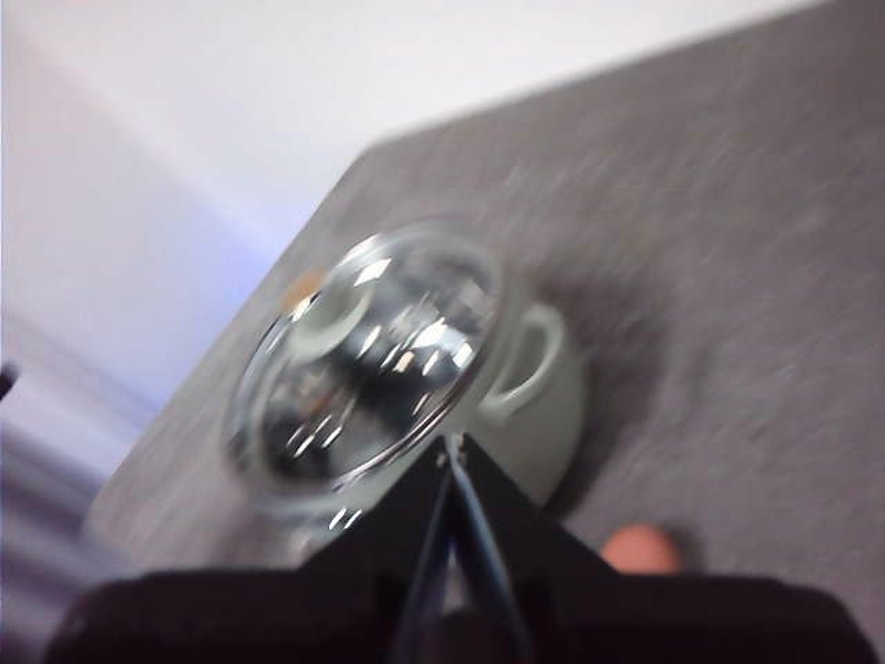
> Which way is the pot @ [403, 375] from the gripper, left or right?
Left.
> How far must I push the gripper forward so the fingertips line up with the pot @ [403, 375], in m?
Around 0.342 metres.
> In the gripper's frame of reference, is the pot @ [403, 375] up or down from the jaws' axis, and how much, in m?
0.145 metres down.
